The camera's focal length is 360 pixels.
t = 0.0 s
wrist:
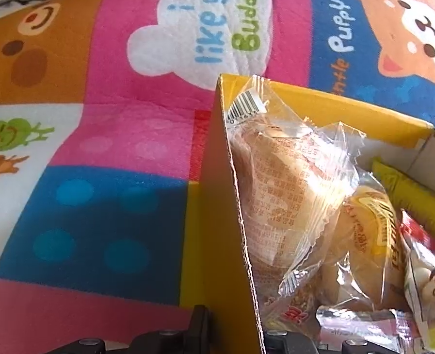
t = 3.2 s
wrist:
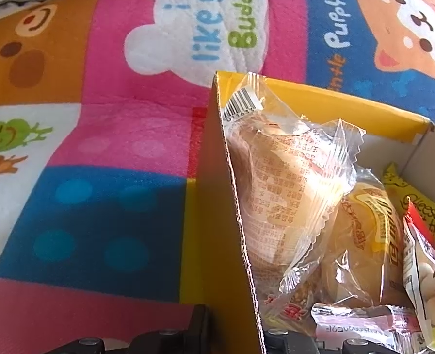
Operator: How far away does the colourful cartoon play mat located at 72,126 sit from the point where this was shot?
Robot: 28.9 cm
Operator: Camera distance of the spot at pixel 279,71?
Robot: 31.9 cm
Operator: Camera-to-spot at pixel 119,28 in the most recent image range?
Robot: 30.2 cm
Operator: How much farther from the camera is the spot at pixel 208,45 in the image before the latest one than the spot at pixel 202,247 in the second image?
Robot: 13.9 cm
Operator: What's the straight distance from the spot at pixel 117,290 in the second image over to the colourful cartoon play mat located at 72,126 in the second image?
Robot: 17.5 cm
